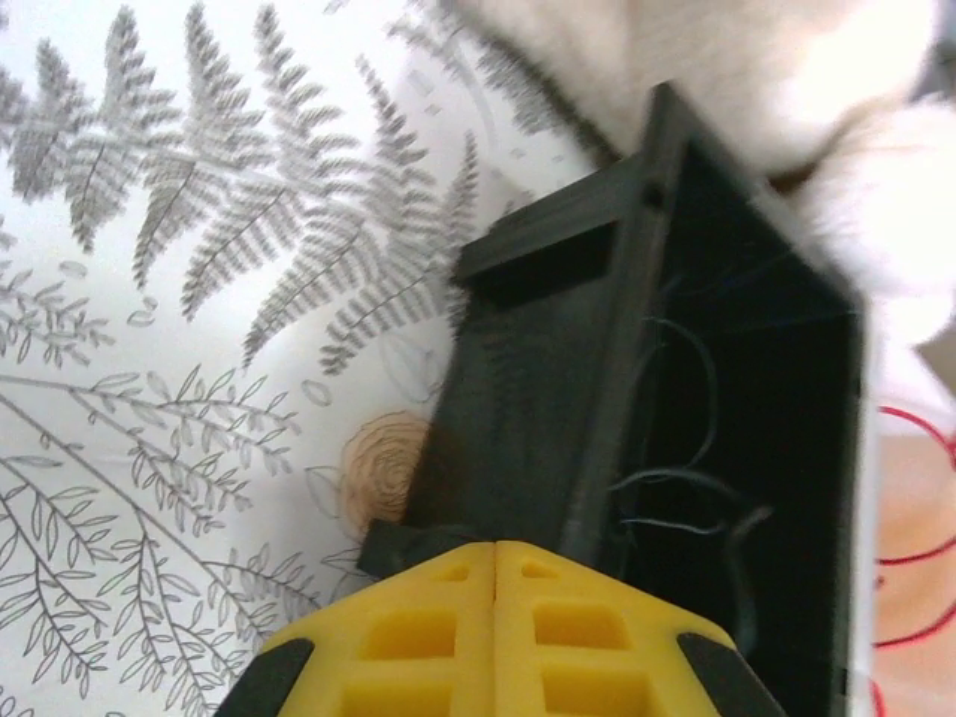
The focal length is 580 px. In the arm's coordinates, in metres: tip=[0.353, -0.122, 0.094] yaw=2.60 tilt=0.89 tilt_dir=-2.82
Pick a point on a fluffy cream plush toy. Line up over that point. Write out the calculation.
Fluffy cream plush toy: at (804, 82)
Spot straight below the gripper: (309, 533)
Error right in the image: about 0.108 m
Error up in the image: about 0.127 m
Image right, in the arm's axes = (cos(yaw), sin(yaw)) = (cos(2.60), sin(2.60)) = (-0.857, 0.516)
Image up, in the arm's axes = (-sin(yaw), cos(yaw)) = (-0.516, -0.857)
Move = error right * image right + error up * image up = 0.108 * (-0.857, 0.516) + 0.127 * (-0.516, -0.857) = (-0.158, -0.053) m
Goal = tip + move = (0.353, -0.122) + (-0.158, -0.053) = (0.195, -0.175) m
Distance to move = sqrt((-0.158)^2 + (-0.053)^2) = 0.167 m
Already lined up (within 0.02 m)? 0.167 >= 0.02, so no
